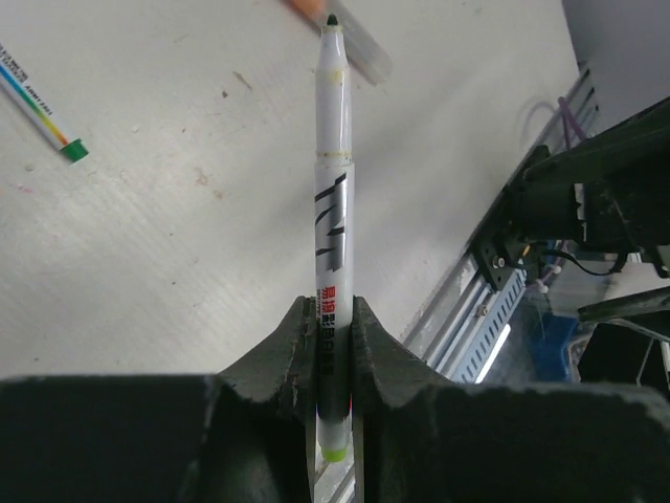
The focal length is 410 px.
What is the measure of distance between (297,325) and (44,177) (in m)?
0.159

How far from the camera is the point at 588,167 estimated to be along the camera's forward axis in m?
0.161

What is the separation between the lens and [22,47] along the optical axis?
18.3 cm

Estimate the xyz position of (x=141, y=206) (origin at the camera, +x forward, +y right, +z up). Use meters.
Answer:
(0.218, -0.103, 0.026)

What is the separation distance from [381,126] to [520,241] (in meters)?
0.237

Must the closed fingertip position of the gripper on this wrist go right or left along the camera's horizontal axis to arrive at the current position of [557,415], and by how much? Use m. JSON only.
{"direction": "right", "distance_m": 0.017}

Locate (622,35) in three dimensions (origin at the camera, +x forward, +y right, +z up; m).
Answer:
(0.556, 0.393, 0.302)

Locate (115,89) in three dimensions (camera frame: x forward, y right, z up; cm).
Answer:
(20.8, -11.2, 8.5)

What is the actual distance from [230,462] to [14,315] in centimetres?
19.7

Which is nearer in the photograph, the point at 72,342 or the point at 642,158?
the point at 642,158

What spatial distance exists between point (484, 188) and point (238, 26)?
288 mm

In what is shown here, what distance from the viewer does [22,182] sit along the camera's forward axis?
0.185 m

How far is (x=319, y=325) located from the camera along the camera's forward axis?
11.3 cm

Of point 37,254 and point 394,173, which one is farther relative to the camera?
point 394,173

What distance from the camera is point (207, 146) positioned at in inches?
9.43

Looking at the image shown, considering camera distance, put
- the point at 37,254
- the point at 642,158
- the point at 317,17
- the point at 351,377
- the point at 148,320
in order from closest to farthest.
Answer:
1. the point at 351,377
2. the point at 642,158
3. the point at 37,254
4. the point at 148,320
5. the point at 317,17

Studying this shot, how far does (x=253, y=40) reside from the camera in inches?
10.07

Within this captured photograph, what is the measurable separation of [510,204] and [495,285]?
0.300 ft

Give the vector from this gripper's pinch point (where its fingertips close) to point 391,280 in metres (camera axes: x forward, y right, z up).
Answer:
(0.192, 0.046, -0.002)

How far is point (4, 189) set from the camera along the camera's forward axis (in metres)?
0.181

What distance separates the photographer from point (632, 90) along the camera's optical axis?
0.595 meters

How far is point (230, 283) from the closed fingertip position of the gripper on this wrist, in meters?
0.120

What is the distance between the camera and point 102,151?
205mm

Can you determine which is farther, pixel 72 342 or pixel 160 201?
pixel 160 201

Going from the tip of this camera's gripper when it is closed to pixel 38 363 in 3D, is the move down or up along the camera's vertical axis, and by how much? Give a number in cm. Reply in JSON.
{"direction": "down", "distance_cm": 3.2}

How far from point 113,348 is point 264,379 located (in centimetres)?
17.2

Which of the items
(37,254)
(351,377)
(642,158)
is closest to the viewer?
(351,377)
